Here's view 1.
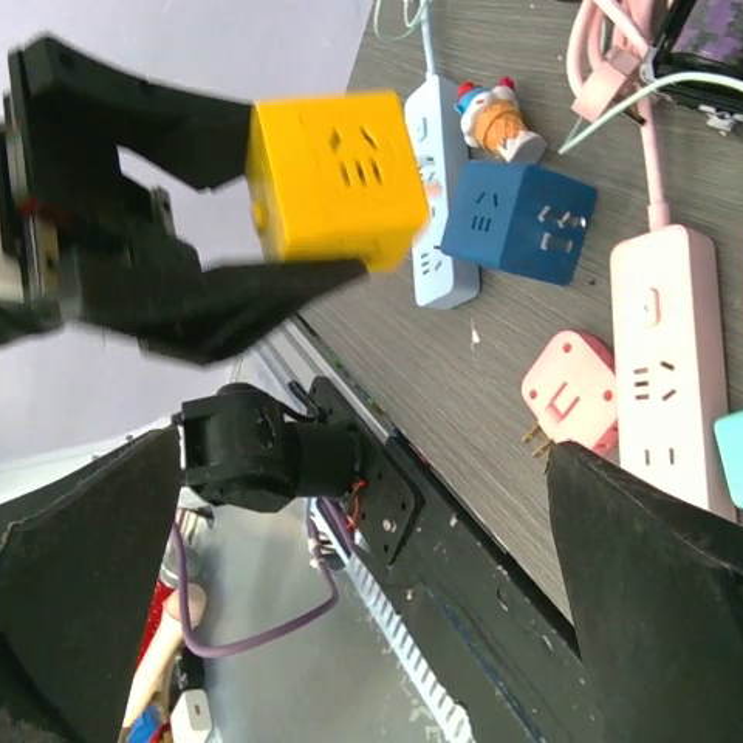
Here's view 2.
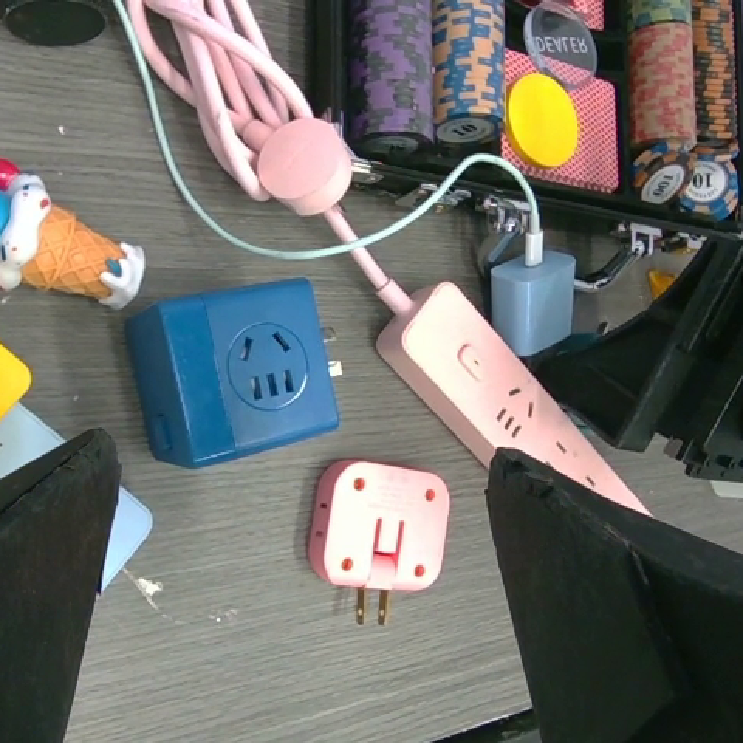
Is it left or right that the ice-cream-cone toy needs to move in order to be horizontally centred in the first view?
Left

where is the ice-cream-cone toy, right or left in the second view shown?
Left

